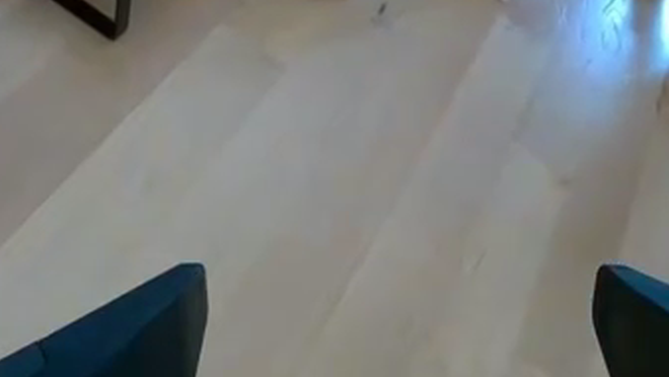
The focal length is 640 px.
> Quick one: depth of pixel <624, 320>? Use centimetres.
9.7 cm
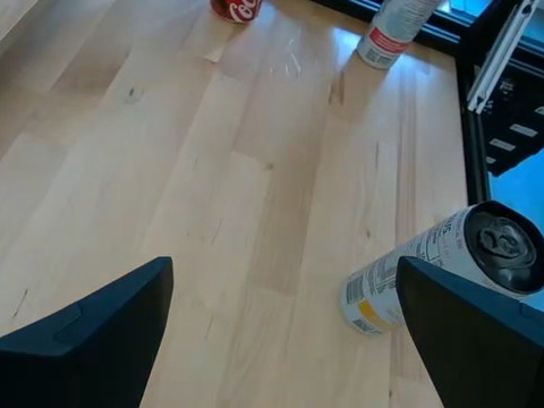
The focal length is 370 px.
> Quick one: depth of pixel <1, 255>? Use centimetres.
26.8 cm
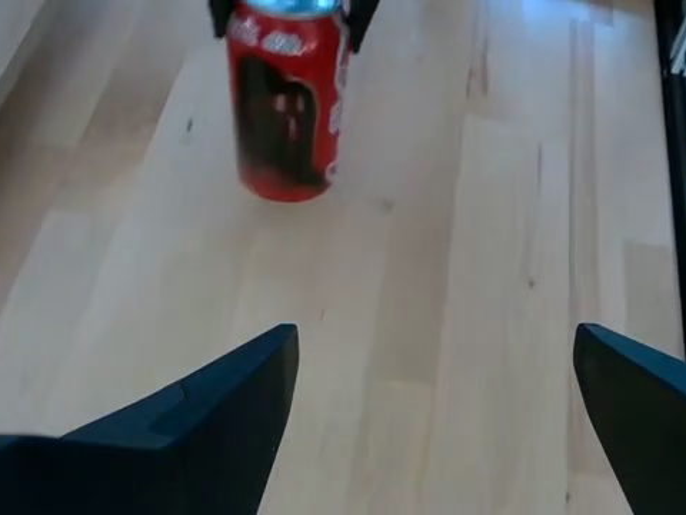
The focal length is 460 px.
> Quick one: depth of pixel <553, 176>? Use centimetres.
36.6 cm
